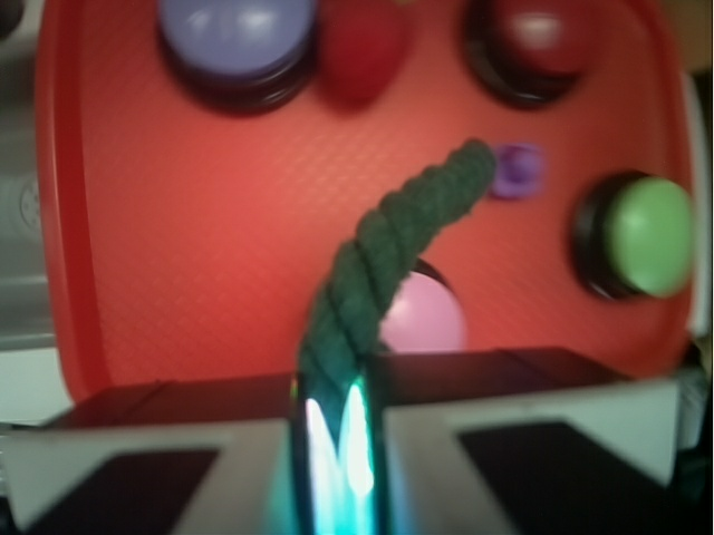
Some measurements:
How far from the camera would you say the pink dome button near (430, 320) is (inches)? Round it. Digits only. 8
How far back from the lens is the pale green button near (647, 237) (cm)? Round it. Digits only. 20
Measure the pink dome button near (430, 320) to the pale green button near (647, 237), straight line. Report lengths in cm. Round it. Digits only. 14
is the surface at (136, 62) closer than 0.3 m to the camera yes
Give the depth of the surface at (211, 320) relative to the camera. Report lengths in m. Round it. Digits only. 0.20
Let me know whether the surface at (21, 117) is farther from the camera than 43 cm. no
